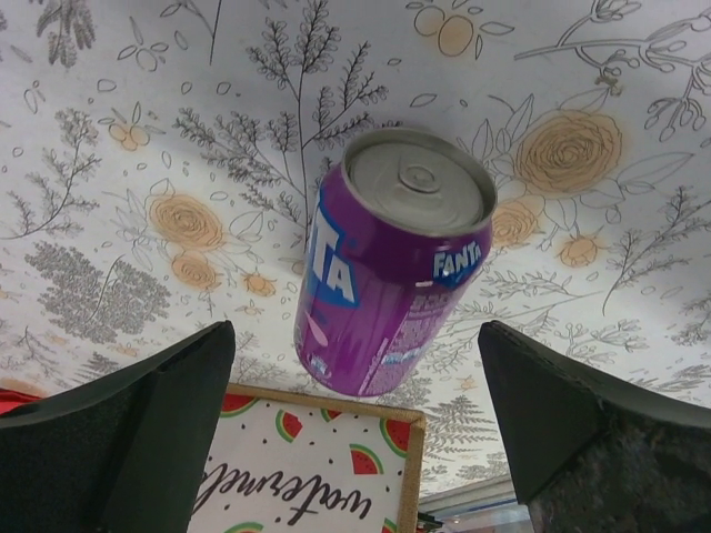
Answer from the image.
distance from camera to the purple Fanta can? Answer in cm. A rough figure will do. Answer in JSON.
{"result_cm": 13}
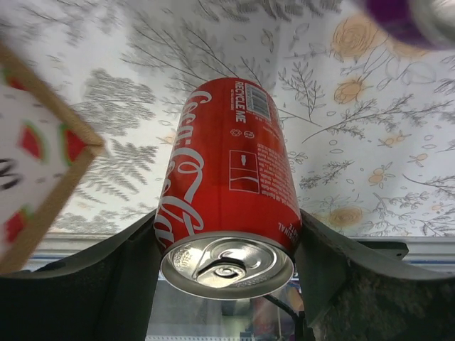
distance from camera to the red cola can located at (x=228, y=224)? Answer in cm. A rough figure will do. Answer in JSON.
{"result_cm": 10}
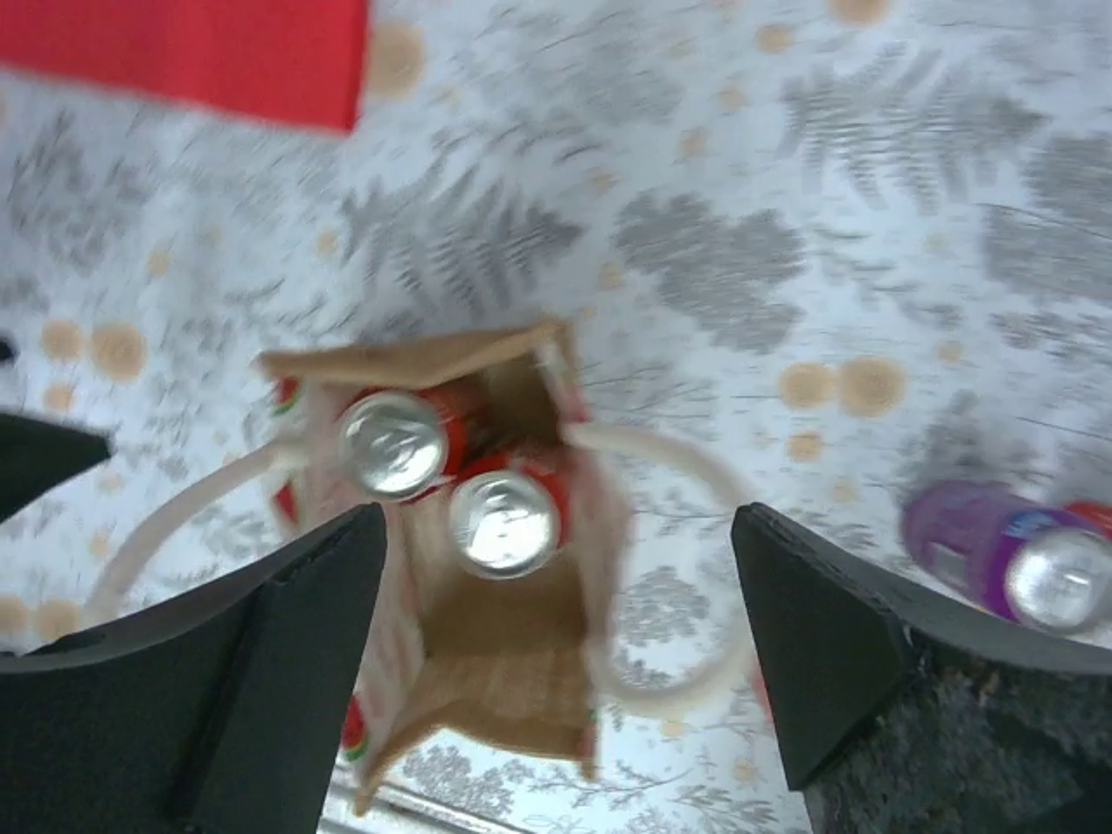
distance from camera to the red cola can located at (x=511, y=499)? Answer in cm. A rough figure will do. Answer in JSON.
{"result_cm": 33}
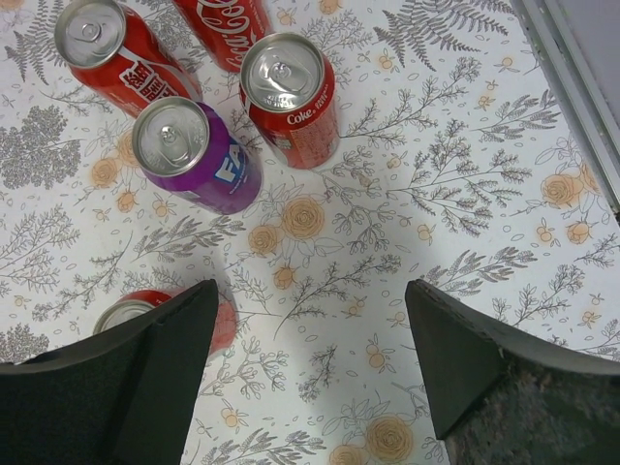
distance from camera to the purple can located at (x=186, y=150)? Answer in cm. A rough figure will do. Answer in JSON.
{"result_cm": 24}
